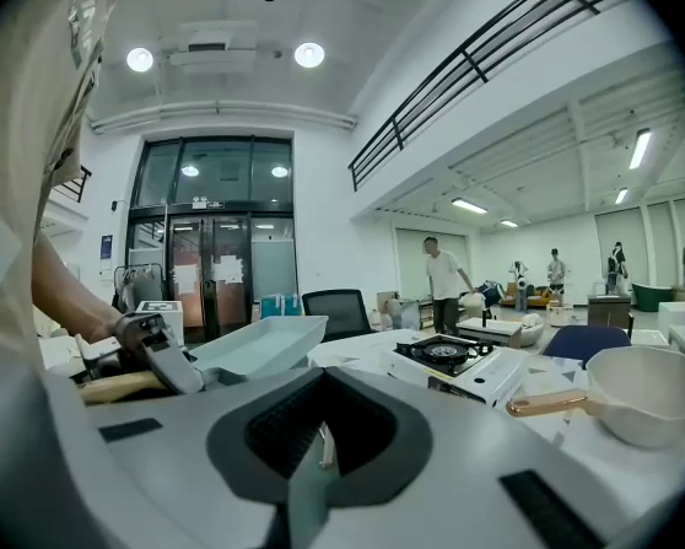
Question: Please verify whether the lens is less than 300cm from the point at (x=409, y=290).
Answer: no

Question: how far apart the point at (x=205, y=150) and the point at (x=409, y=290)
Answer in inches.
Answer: That's roughly 230.3in.

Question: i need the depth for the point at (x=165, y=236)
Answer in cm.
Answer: 256.6cm, roughly.

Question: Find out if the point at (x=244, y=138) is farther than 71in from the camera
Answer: yes

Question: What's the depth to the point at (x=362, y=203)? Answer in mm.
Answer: Approximately 3430mm.

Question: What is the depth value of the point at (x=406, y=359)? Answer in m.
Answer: 0.455m or so.

